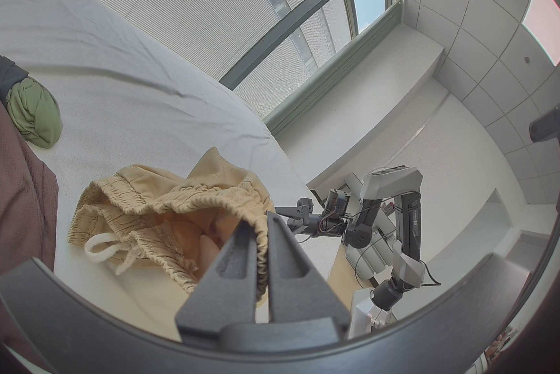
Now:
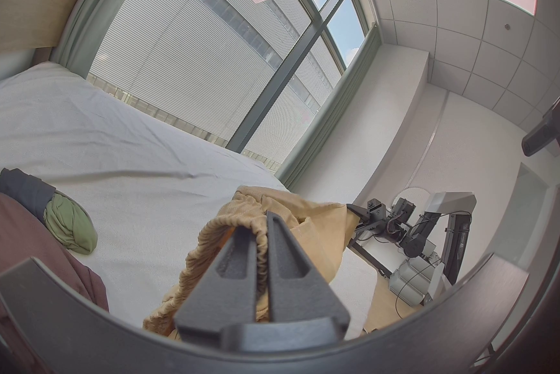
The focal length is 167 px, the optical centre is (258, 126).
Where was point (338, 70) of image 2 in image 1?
[350, 33]
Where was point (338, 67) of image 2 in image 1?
[350, 30]
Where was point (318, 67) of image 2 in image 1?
[326, 26]
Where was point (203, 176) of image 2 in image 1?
[191, 99]
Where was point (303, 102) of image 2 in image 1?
[306, 55]
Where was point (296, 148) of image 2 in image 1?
[288, 100]
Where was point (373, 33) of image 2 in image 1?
[395, 9]
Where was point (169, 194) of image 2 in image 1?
[152, 104]
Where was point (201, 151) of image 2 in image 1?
[192, 77]
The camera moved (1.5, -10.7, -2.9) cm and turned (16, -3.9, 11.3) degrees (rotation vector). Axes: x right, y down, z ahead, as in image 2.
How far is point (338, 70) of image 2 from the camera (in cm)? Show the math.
Match in image 1: (350, 33)
Lens distortion: too large to triangulate
Depth ≈ 206.7 cm
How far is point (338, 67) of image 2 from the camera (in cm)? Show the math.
Match in image 1: (350, 30)
Lens distortion: too large to triangulate
Depth ≈ 204.1 cm
